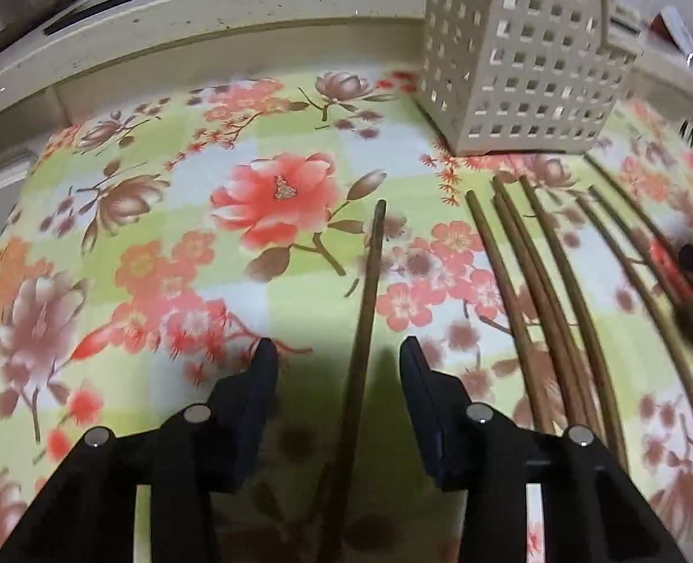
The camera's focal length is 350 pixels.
[request] I'm trying to figure out how much farther back pixel 232,167 is than pixel 149,382. Any idea, in centimetres?
[reply] roughly 7.3 cm
[request] I'm trying to figure out how much farther back pixel 279,41 is than pixel 470,103. Any idea, in centimetres?
[reply] roughly 6.9 cm
[request] Tell me the distance from the camera to pixel 429,312. (Unit: centimetres)
[reply] roughly 15.5 cm
